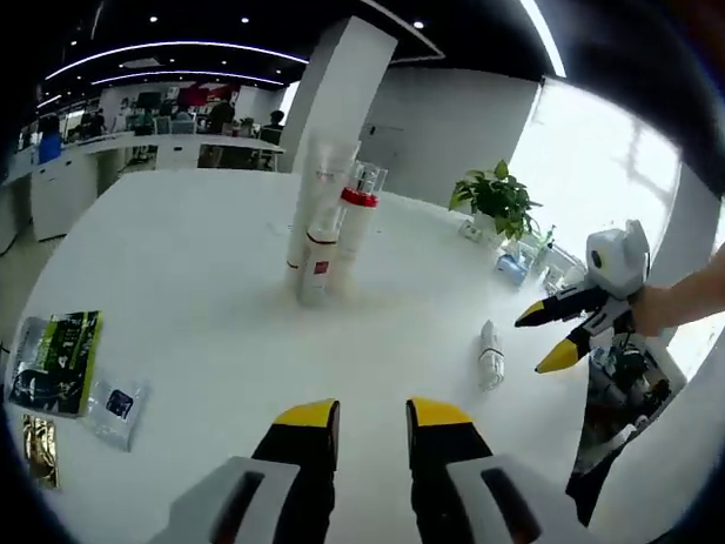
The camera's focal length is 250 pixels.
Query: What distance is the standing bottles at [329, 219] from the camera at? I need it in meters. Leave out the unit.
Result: 0.246
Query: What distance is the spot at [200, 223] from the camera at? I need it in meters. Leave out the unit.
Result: 0.368
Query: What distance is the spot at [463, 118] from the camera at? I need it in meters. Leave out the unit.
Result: 2.264
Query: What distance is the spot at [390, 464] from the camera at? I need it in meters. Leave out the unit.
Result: 0.145
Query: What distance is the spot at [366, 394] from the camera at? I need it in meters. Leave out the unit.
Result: 0.201
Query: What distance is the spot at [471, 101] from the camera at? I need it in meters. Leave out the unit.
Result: 2.149
